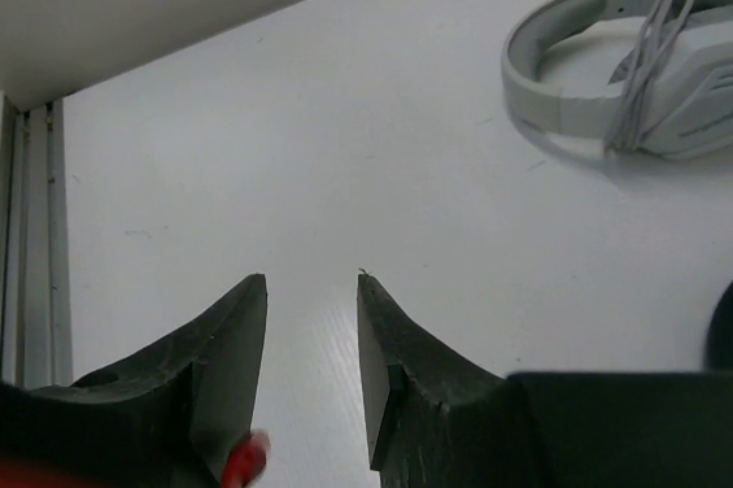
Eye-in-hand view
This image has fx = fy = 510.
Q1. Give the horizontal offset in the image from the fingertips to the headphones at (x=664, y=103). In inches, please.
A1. It comes to 8.6 in to the right.

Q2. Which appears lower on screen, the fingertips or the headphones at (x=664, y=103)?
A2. In the photo, the fingertips appear lower than the headphones at (x=664, y=103).

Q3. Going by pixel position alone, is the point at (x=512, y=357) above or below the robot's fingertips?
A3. In the picture, the point at (x=512, y=357) is below the robot's fingertips.

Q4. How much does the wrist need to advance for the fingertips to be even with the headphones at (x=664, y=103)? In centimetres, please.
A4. The headphones at (x=664, y=103): 18.6 cm.

